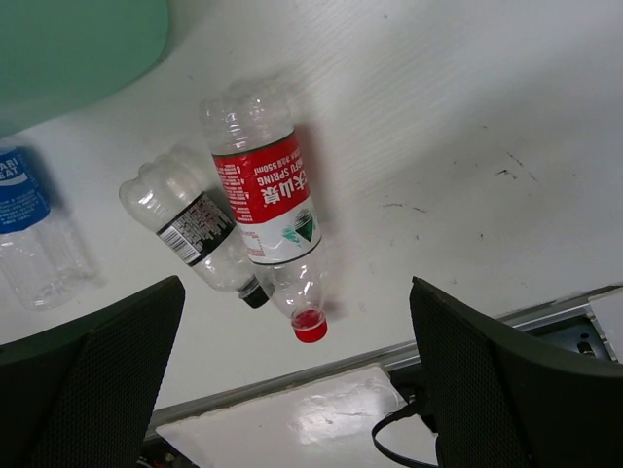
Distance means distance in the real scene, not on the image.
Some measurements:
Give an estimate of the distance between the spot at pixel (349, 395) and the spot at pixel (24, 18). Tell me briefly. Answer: ~43.5 centimetres
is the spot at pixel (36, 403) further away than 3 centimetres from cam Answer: yep
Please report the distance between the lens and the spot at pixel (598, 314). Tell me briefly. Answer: Around 32.3 centimetres.
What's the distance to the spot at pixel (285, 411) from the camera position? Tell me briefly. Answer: Close to 49.7 centimetres.
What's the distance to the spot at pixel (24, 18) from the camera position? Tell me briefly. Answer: The spot at pixel (24, 18) sits about 15.9 centimetres away.
